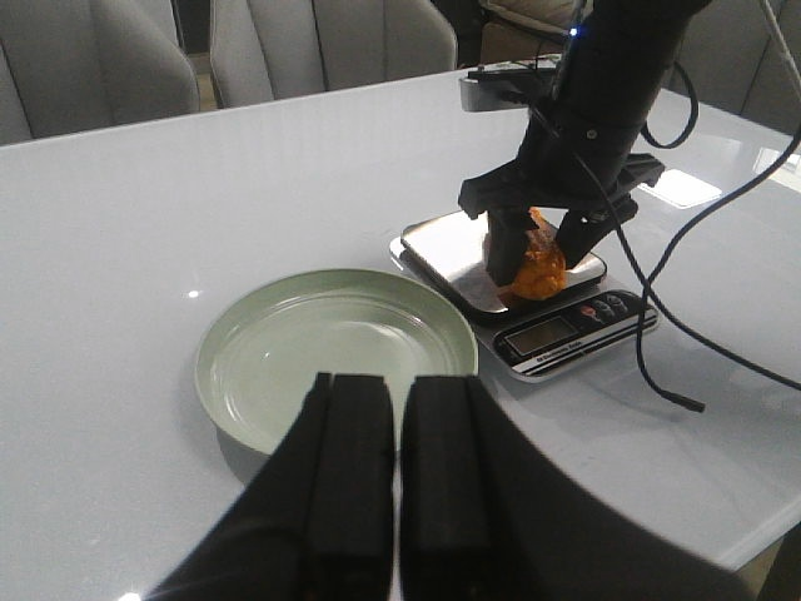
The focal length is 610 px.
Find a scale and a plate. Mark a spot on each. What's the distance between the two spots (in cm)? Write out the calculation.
Scale: at (541, 338), depth ≈ 45.7 cm
Plate: at (332, 319), depth ≈ 49.4 cm
Gap in the image plane ≈ 16.0 cm
Depth gap = 49.4 - 45.7 = 3.7 cm
Distance = √(gap in the image plane² + depth gap²) = √(16.0² + 3.7²) = 16.4 cm
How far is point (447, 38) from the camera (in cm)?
119.4
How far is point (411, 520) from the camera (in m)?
0.079
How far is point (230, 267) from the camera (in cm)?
56.7
